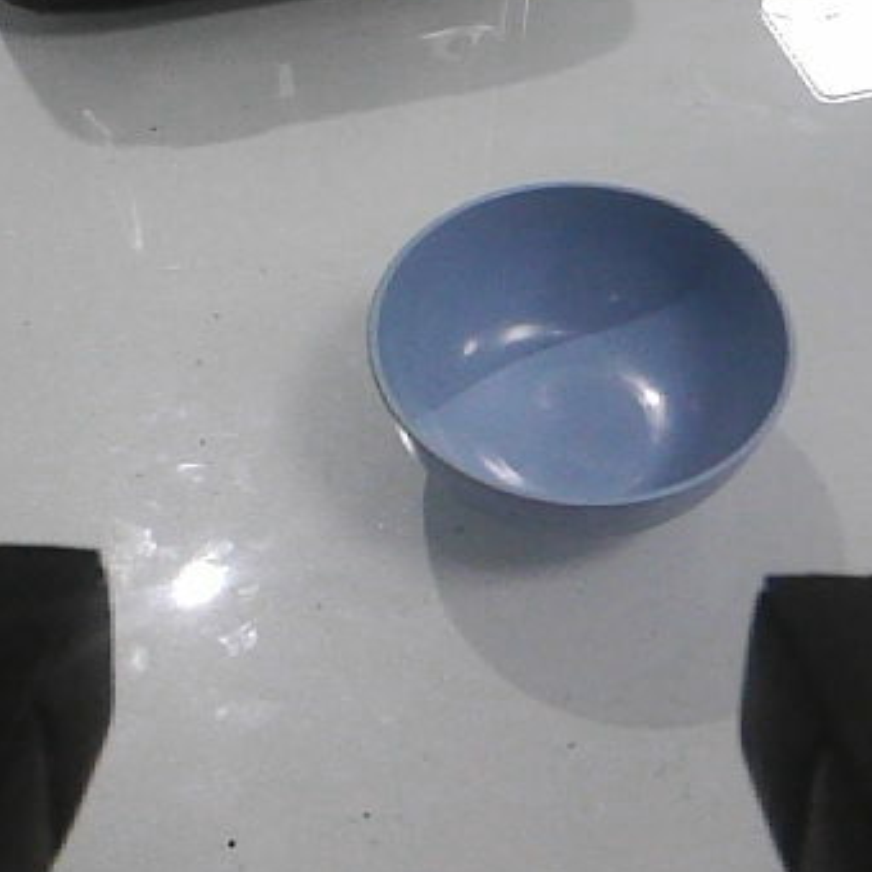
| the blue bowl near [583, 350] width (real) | 0.131 meters |
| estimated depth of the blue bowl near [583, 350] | 0.456 meters |
